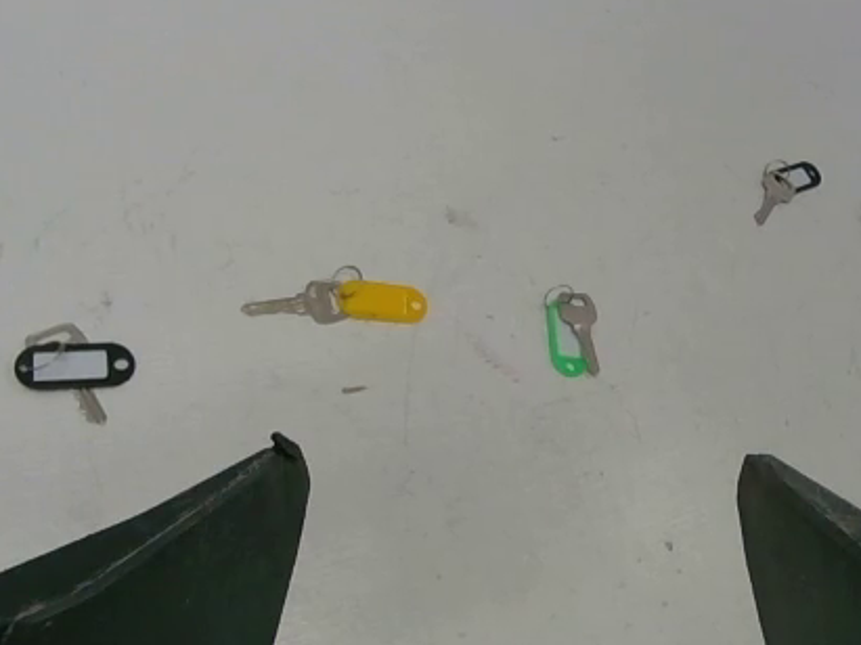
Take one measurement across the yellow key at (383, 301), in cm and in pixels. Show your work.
Actual size ≈ 4.9 cm
Endpoints: (335, 297), (427, 306)
Size in the image = sqrt((427 - 335)^2 + (306 - 297)^2) = 92 px
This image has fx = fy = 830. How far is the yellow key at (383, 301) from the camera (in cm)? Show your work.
Depth = focal length * actual size / size in the image = 830 * 4.9 / 92 = 44.2 cm
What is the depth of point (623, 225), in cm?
52.8
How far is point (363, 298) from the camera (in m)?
0.439
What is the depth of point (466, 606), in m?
0.390
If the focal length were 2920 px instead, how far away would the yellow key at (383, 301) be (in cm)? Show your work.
Depth = focal length * actual size / size in the image = 2920 * 4.9 / 92 = 155.5 cm
